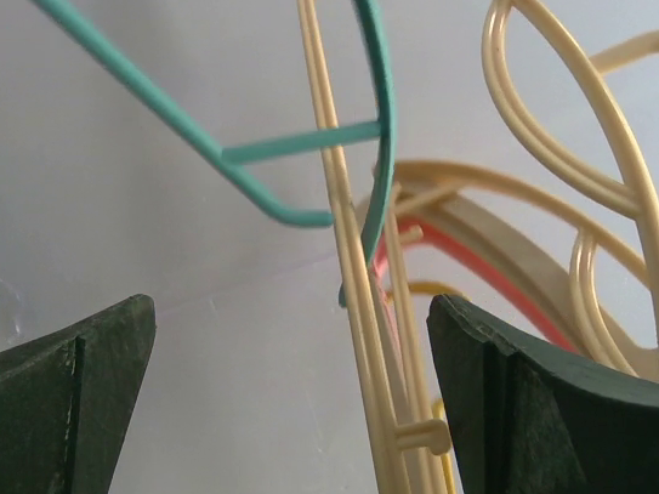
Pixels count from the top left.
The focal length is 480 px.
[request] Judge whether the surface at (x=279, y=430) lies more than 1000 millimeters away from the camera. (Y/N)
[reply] N
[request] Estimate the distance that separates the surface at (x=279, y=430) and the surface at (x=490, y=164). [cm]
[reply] ~30.4 centimeters
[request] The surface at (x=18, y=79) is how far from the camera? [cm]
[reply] ~46.2 centimeters
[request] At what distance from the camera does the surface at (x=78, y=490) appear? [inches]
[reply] ~3.8 inches
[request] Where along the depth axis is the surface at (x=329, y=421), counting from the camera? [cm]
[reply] ~43.4 centimeters
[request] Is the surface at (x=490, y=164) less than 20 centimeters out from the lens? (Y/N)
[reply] N
